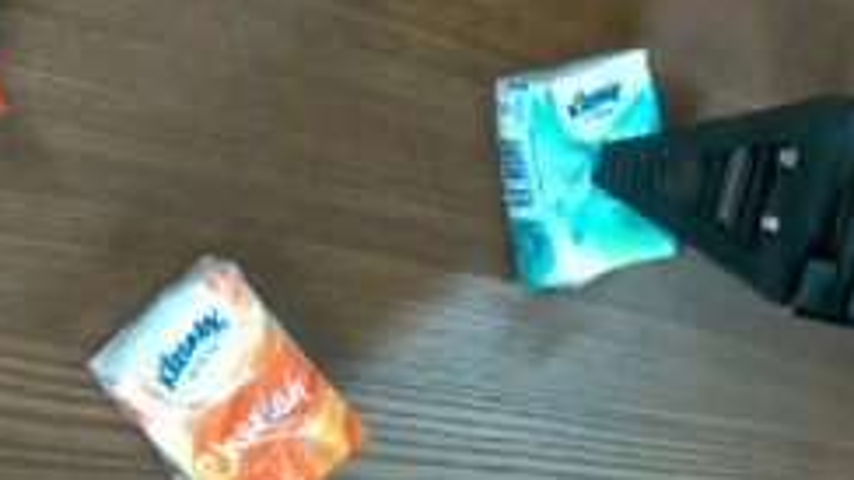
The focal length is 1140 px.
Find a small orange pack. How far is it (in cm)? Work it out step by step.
Location: (208, 376)
Endpoints: (161, 454), (295, 346)
Apparent span = sqrt((295 - 161)^2 + (454 - 346)^2) = 172 px
Physical span ≈ 5.1 cm
Depth = focal length * physical span / apparent span = 1140 * 5.1 / 172 = 33.8 cm
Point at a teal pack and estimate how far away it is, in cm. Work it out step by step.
Location: (572, 106)
Endpoints: (566, 66), (604, 269)
Apparent span = sqrt((604 - 566)^2 + (269 - 66)^2) = 207 px
Physical span ≈ 7.0 cm
Depth = focal length * physical span / apparent span = 1140 * 7.0 / 207 = 38.6 cm
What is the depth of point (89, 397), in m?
0.344
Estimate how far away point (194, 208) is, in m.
0.349
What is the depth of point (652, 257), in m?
0.405
